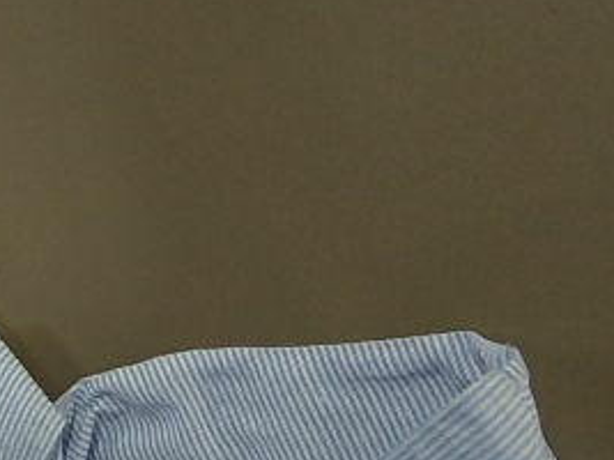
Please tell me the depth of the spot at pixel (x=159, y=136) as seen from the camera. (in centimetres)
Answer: Maybe 34.4 centimetres.
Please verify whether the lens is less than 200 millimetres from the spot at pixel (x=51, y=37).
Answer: nope
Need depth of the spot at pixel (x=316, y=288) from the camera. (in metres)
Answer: It's 0.329 metres away.
